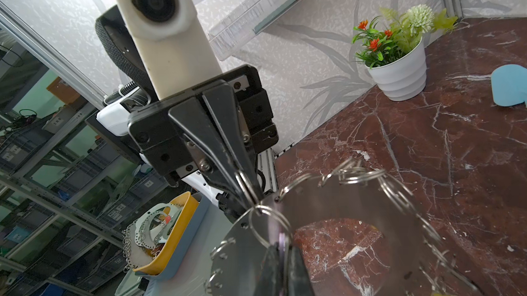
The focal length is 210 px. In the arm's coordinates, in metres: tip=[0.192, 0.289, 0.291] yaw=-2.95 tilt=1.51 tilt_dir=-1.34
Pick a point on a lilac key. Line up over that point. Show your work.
Lilac key: pixel (281, 247)
Where the gripper would land: below the picture
Gap right in the picture ≈ 0.005 m
Gap up in the picture ≈ -0.001 m
Picture right, in the arm's axes = (cos(yaw), sin(yaw)) = (cos(-2.95), sin(-2.95)) = (-0.982, -0.190)
Picture up, in the arm's axes = (-sin(yaw), cos(yaw)) = (0.190, -0.982)
Move = gap right * picture right + gap up * picture up = 0.005 * (-0.982, -0.190) + (-0.001) * (0.190, -0.982) = (-0.005, 0.000) m
Goal = tip + move = (0.192, 0.289) + (-0.005, 0.000) = (0.187, 0.289) m
Length of the move = sqrt((-0.005)^2 + 0.000^2) = 0.005 m
Already lined up (within 0.02 m)? 0.005 < 0.02, so yes
